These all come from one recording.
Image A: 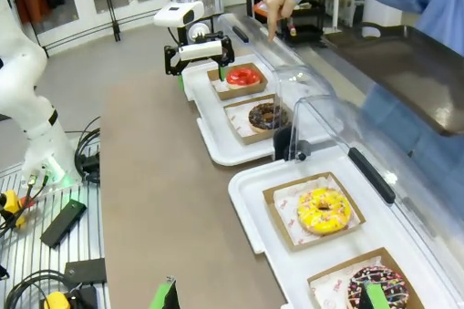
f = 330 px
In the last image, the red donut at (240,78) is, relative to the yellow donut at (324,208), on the left.
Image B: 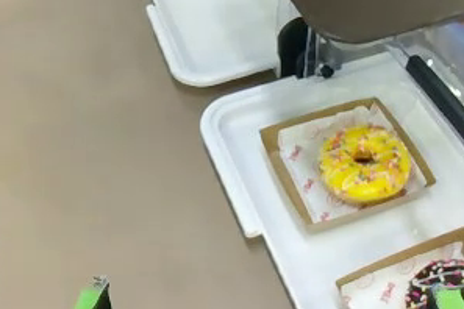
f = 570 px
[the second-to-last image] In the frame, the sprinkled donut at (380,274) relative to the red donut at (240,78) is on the right.
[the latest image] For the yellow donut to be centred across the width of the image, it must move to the left.
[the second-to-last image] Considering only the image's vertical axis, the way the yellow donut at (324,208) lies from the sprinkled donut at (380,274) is up.
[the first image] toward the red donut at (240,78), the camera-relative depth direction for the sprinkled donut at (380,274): farther
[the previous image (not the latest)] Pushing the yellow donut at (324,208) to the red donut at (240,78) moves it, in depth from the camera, farther
